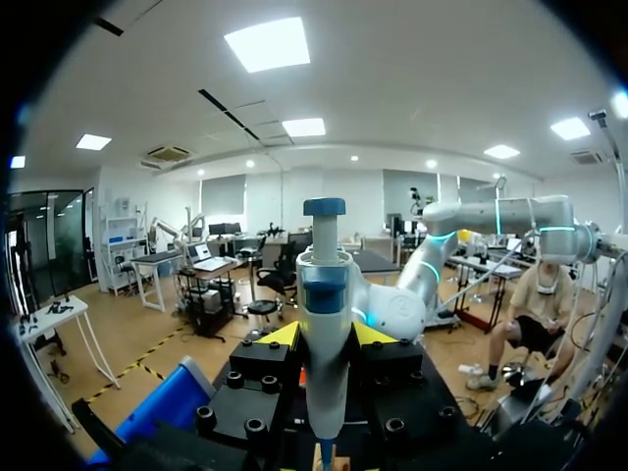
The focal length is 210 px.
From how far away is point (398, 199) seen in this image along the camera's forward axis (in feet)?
17.285

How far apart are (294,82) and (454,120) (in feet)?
7.018

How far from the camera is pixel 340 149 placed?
368.9 cm

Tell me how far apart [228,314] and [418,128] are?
3.803 meters

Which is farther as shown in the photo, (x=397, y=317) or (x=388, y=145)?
(x=388, y=145)

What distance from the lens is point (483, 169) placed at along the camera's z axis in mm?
3754

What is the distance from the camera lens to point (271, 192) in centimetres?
528.1

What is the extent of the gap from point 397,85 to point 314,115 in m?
1.233

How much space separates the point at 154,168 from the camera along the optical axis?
317.4 centimetres

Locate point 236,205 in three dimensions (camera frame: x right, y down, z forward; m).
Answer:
(-2.421, -1.104, 5.357)

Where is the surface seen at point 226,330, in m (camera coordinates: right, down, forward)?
(-1.124, 0.973, 2.060)

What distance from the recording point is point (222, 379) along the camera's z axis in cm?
48.2

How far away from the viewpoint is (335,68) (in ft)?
4.565

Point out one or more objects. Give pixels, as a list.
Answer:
- single pipette [324,295]

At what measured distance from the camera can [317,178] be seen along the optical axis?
5.120m

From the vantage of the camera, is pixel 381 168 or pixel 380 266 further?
pixel 381 168

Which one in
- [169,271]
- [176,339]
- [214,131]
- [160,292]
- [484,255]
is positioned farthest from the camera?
[169,271]

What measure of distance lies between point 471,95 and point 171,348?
4140 mm
